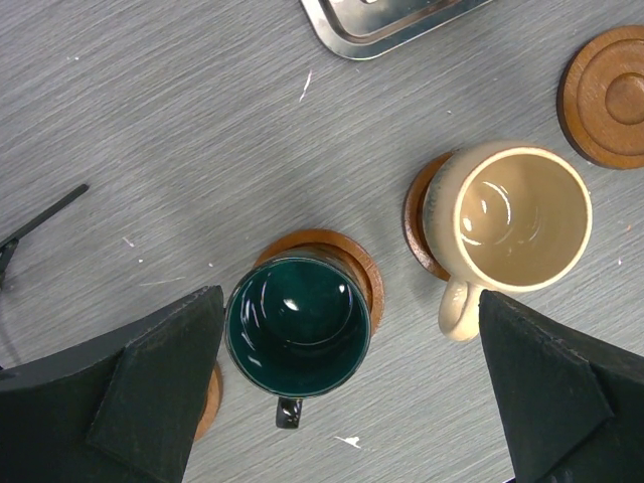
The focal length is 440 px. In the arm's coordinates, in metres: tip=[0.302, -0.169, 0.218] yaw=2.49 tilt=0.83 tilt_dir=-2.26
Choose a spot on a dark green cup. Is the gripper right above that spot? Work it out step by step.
Dark green cup: at (299, 324)
Where the gripper would land: (344, 260)
Gap right in the image ≈ -0.035 m
Gap up in the image ≈ -0.054 m
Image right, in the arm's axes = (cos(yaw), sin(yaw)) = (cos(2.49), sin(2.49)) = (-0.795, 0.606)
Image up, in the arm's axes = (-sin(yaw), cos(yaw)) = (-0.606, -0.795)
Move = gap right · image right + gap up · image up = -0.035 · (-0.795, 0.606) + (-0.054) · (-0.606, -0.795) = (0.061, 0.022) m
Target = tip + move = (0.302, -0.169) + (0.061, 0.022) = (0.363, -0.147) m
Distance to move = √(0.061² + 0.022²) = 0.065 m
Lined up (within 0.02 m)? 0.065 ≥ 0.02, so no
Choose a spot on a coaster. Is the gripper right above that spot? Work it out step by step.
Coaster: at (631, 83)
Where the gripper would land: (344, 260)
Gap right in the image ≈ 0.227 m
Gap up in the image ≈ 0.138 m
Image right, in the arm's axes = (cos(yaw), sin(yaw)) = (cos(2.49), sin(2.49)) = (-0.795, 0.606)
Image up, in the arm's axes = (-sin(yaw), cos(yaw)) = (-0.606, -0.795)
Move = gap right · image right + gap up · image up = 0.227 · (-0.795, 0.606) + 0.138 · (-0.606, -0.795) = (-0.264, 0.028) m
Target = tip + move = (0.302, -0.169) + (-0.264, 0.028) = (0.038, -0.141) m
Distance to move = √((-0.264)² + 0.028²) = 0.265 m
Lined up (within 0.02 m)? 0.265 ≥ 0.02, so no
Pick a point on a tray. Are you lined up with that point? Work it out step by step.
Tray: at (361, 27)
Where the gripper would land: (344, 260)
Gap right in the image ≈ 0.014 m
Gap up in the image ≈ 0.177 m
Image right, in the arm's axes = (cos(yaw), sin(yaw)) = (cos(2.49), sin(2.49)) = (-0.795, 0.606)
Image up, in the arm's axes = (-sin(yaw), cos(yaw)) = (-0.606, -0.795)
Move = gap right · image right + gap up · image up = 0.014 · (-0.795, 0.606) + 0.177 · (-0.606, -0.795) = (-0.118, -0.132) m
Target = tip + move = (0.302, -0.169) + (-0.118, -0.132) = (0.184, -0.301) m
Distance to move = √((-0.118)² + (-0.132)²) = 0.177 m
Lined up (within 0.02 m)? 0.177 ≥ 0.02, so no
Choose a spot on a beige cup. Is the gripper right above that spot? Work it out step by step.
Beige cup: at (506, 208)
Where the gripper would land: (344, 260)
Gap right in the image ≈ 0.126 m
Gap up in the image ≈ 0.037 m
Image right, in the arm's axes = (cos(yaw), sin(yaw)) = (cos(2.49), sin(2.49)) = (-0.795, 0.606)
Image up, in the arm's axes = (-sin(yaw), cos(yaw)) = (-0.606, -0.795)
Move = gap right · image right + gap up · image up = 0.126 · (-0.795, 0.606) + 0.037 · (-0.606, -0.795) = (-0.123, 0.047) m
Target = tip + move = (0.302, -0.169) + (-0.123, 0.047) = (0.179, -0.122) m
Distance to move = √((-0.123)² + 0.047²) = 0.132 m
Lined up (within 0.02 m)? 0.132 ≥ 0.02, so no
